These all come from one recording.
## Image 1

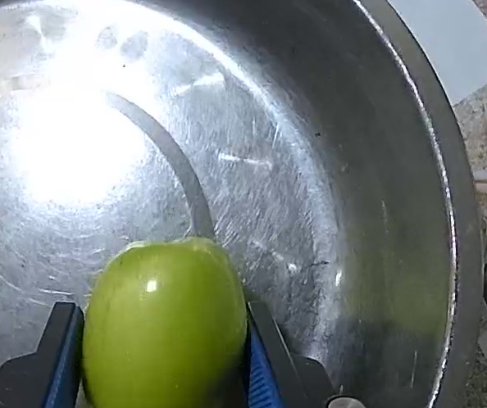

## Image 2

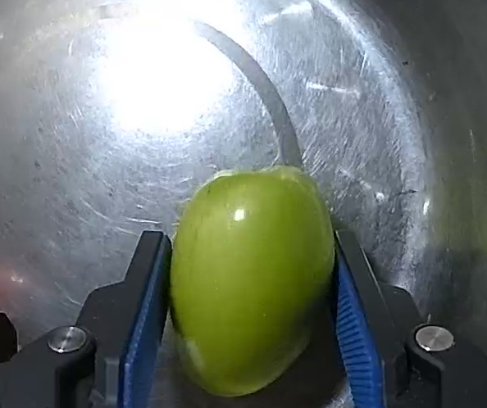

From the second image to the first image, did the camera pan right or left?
Right
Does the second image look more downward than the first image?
Yes
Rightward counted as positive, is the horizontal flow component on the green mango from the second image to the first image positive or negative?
Negative
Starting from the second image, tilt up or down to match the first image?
Up
